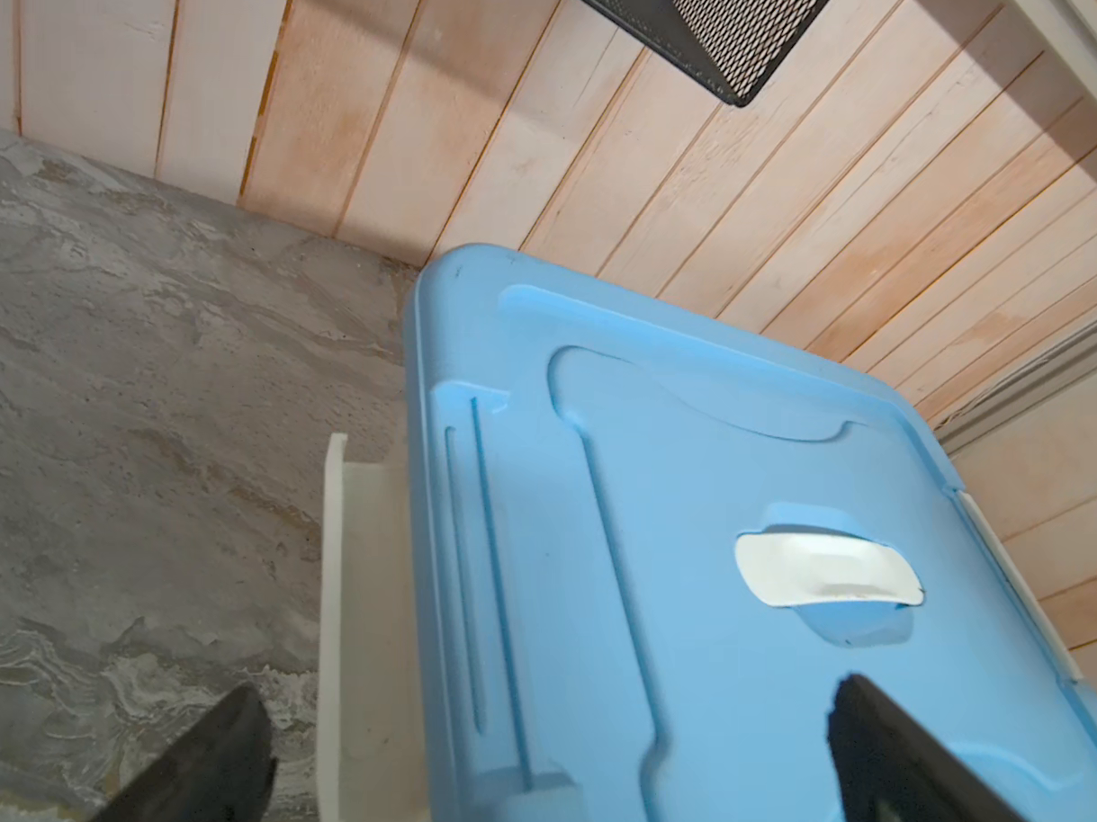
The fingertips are 22.0 cm off the floor.
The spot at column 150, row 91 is 5.7 cm above the floor.
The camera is 30.9 cm above the floor.
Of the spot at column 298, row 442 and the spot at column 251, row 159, the spot at column 251, row 159 is higher.
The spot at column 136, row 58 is 7.4 cm above the floor.
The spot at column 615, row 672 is 17.7 cm above the floor.
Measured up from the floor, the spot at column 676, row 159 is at 15.8 cm.
